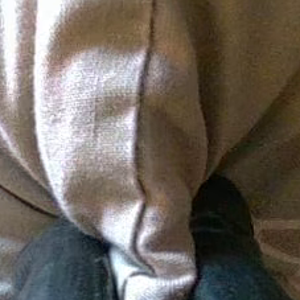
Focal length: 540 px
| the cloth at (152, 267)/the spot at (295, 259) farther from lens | the spot at (295, 259) |
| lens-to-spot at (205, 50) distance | 7.5 centimeters |
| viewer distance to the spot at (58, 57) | 6.6 centimeters |
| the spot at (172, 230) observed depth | 6.7 centimeters |
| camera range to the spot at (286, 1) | 7.9 centimeters |
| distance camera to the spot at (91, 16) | 6.4 centimeters |
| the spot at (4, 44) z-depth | 7.6 centimeters |
